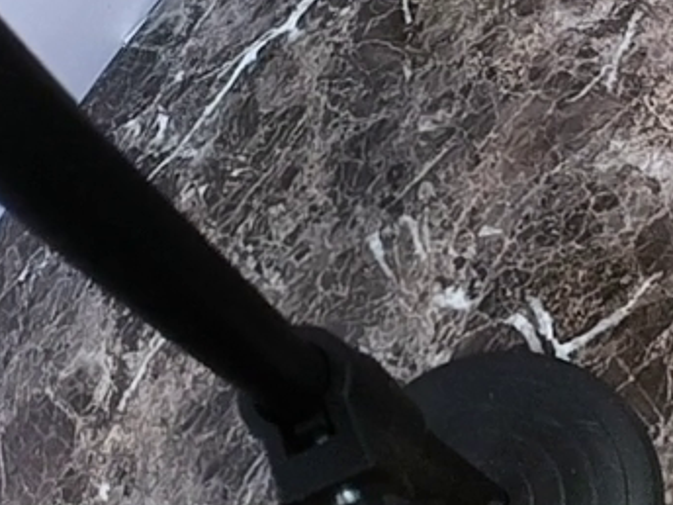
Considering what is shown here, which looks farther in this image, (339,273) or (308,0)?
(308,0)

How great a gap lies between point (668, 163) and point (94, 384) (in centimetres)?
28.5

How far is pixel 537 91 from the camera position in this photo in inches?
11.12

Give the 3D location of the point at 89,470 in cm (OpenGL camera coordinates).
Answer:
(-11.9, -10.8, -30.0)

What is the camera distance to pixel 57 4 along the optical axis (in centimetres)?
43.9

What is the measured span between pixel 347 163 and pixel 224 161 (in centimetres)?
7.5

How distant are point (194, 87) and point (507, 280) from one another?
237 mm

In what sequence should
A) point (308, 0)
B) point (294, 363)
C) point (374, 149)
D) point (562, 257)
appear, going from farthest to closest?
point (308, 0)
point (374, 149)
point (562, 257)
point (294, 363)

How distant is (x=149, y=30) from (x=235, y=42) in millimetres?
95

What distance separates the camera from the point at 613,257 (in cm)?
23.5

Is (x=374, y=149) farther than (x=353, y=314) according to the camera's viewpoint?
Yes

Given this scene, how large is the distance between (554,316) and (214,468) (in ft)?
0.496

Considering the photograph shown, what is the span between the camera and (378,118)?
31.7 centimetres

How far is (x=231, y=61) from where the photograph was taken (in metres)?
0.390

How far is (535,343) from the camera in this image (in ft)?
0.774

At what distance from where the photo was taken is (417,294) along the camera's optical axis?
26.7 cm

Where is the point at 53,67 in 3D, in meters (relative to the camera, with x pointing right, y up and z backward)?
(-0.211, 0.135, -0.456)

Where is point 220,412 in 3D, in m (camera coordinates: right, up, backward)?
(-0.050, -0.069, -0.283)

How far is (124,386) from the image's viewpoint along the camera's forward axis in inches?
12.36

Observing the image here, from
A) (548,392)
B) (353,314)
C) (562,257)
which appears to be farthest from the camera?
(353,314)

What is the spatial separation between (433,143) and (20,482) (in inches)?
10.73

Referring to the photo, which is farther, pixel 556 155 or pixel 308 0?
pixel 308 0

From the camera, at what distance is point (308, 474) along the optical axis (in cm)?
9.0
